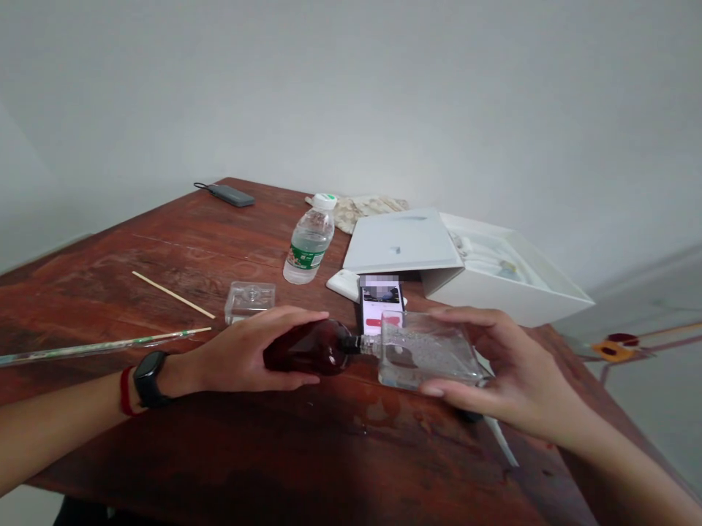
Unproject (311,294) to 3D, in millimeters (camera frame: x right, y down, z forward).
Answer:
(-76, 80, 422)

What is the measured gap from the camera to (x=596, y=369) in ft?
4.235

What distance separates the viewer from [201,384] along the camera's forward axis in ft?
0.625

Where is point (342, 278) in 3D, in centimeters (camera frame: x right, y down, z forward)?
(-2.0, 4.1, 45.3)

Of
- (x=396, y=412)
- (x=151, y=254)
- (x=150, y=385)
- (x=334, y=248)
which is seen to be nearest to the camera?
(x=150, y=385)

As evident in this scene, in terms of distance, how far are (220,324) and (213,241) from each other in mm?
266

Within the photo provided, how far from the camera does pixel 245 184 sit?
2.537 feet

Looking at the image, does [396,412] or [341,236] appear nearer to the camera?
[396,412]

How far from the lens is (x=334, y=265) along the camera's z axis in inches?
20.41

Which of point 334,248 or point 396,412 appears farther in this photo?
point 334,248

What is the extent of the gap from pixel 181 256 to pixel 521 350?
1.652 ft

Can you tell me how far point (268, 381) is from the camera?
0.207m

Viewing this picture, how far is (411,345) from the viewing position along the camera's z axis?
25.4 cm

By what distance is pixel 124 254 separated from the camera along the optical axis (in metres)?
0.346

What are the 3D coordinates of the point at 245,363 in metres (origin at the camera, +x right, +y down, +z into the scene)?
(-0.101, 0.129, 0.204)

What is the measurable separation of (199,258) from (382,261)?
37.5 cm

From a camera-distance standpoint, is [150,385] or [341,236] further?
[341,236]

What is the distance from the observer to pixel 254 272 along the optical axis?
419 millimetres

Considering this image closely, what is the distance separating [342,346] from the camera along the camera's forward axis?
23.9 cm

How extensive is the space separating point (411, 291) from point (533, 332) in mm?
230

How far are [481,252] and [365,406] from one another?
512mm

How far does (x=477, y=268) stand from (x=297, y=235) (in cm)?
41.7

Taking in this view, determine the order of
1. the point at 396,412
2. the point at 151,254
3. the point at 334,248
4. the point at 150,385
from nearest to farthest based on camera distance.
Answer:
1. the point at 150,385
2. the point at 396,412
3. the point at 151,254
4. the point at 334,248
